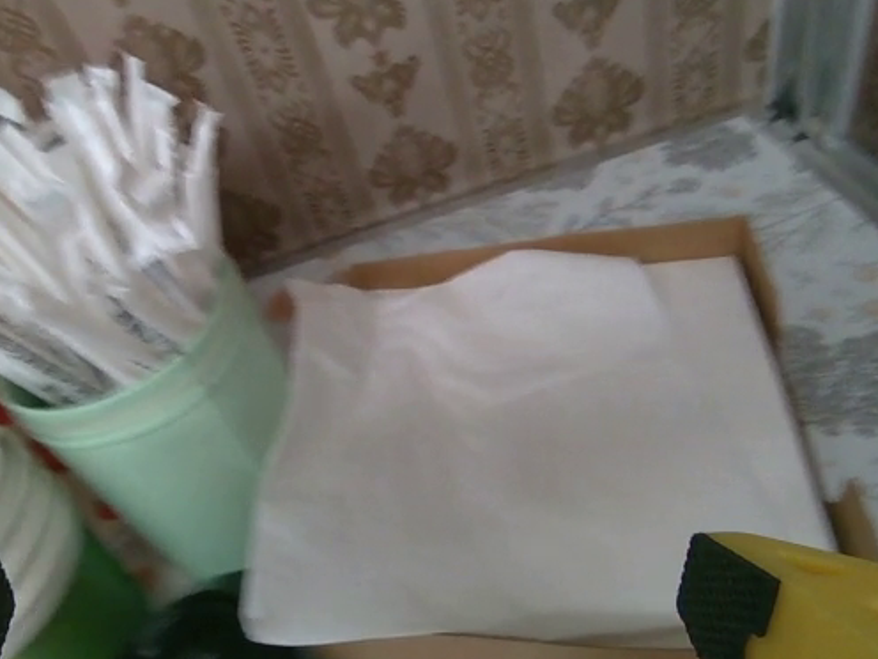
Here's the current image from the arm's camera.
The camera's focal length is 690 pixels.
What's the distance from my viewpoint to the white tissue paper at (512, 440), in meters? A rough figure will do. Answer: Somewhere near 0.31 meters.
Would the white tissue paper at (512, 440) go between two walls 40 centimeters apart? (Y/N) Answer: Y.
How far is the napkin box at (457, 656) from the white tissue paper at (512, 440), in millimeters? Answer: About 95 millimeters, straight-line.
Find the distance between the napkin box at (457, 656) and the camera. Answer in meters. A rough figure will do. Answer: It's 0.26 meters away.
